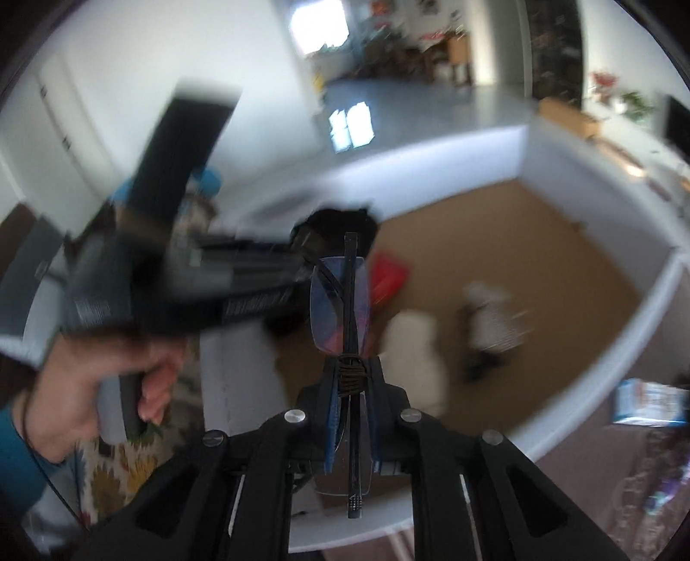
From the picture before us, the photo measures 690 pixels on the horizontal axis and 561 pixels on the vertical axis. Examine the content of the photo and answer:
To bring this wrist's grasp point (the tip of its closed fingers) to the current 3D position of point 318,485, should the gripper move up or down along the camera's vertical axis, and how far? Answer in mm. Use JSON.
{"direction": "down", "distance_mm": 133}

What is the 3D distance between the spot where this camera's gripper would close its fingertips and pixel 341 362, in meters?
0.02

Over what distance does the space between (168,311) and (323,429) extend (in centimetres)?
8.1

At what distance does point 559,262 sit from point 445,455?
1.103 ft

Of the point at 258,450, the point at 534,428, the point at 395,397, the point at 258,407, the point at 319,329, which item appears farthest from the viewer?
the point at 258,407

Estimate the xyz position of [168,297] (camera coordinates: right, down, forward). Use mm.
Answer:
(-78, 1, 94)

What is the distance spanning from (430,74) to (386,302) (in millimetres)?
4532

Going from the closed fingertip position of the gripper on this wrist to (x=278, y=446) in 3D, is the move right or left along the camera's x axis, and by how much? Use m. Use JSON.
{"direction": "left", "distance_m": 0.021}

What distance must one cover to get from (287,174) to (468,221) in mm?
2092

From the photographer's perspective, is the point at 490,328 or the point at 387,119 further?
the point at 387,119

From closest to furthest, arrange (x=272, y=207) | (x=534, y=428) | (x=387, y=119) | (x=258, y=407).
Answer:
(x=534, y=428) → (x=258, y=407) → (x=272, y=207) → (x=387, y=119)

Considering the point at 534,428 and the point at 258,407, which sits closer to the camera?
the point at 534,428

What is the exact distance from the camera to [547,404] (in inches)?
7.14

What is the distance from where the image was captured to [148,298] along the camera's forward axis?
0.293 ft

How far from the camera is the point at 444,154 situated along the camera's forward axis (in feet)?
1.10

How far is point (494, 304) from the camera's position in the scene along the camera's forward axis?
21.5 cm

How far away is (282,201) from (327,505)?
1.116 feet

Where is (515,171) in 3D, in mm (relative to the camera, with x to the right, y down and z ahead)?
(305, -226, 379)

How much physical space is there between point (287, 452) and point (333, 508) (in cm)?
17.8

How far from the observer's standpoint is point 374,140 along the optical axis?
2.01 meters

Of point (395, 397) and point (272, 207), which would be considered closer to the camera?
point (395, 397)

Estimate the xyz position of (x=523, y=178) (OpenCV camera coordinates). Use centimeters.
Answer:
(31.7, -21.3, 37.4)

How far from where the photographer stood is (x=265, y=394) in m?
0.25

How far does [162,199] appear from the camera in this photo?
89 millimetres

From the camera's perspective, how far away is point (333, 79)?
3756 mm

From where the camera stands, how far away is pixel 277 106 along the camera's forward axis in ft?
5.75

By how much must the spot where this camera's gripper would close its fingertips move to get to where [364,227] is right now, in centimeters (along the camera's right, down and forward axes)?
(1.1, -9.1, 8.2)
